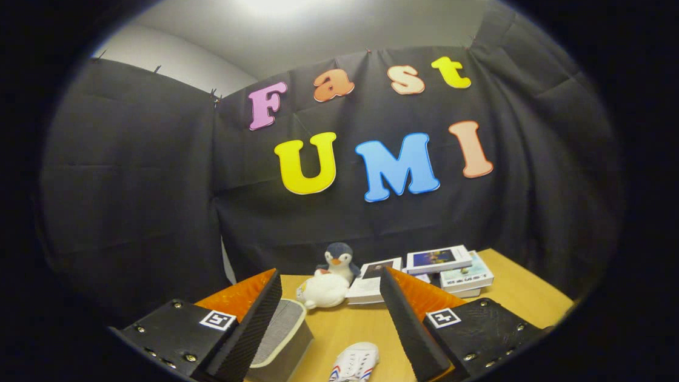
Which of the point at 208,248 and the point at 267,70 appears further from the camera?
the point at 267,70

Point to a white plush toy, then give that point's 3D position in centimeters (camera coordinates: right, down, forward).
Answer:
(322, 290), at (-4.9, 36.1, 55.4)

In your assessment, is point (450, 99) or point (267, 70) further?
point (267, 70)

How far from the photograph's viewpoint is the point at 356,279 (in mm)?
652

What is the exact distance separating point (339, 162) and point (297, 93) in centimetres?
55.3

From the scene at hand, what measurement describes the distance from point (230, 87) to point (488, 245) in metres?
2.708

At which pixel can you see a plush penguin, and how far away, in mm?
[339, 261], 681 mm

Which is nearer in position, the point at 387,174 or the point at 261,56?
the point at 387,174

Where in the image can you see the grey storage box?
(283,343)

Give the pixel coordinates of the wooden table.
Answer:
(531, 288)

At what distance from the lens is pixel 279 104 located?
103.7 cm

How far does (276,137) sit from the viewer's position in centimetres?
103.5

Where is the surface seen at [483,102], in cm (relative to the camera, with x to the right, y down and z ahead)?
(75.4, -52.8, 72.7)

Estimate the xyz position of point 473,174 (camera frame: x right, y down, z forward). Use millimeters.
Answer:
(628, -91, 781)

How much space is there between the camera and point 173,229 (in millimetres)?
741

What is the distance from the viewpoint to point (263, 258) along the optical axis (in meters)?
1.047

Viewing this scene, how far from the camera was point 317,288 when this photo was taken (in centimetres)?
56.4

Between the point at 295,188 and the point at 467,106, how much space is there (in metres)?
1.024

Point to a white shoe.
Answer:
(353, 371)

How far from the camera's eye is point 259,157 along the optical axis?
105.6 cm

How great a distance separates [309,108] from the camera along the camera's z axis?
995 millimetres

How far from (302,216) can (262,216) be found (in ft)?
0.830
